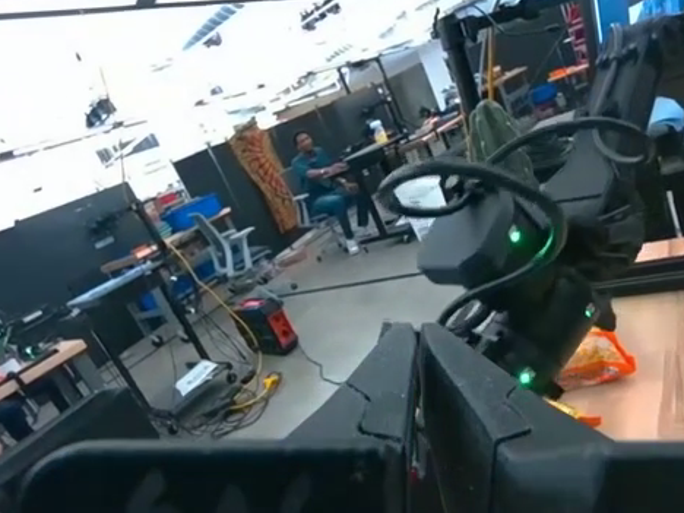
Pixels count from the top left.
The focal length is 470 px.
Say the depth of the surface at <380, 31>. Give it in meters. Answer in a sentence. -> The depth is 5.04 metres.
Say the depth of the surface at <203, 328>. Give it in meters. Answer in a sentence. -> The depth is 3.96 metres.
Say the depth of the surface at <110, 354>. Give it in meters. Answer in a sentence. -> The depth is 3.19 metres.
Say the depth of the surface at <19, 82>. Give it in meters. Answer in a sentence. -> The depth is 3.98 metres.
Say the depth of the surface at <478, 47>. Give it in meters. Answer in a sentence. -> The depth is 1.14 metres.
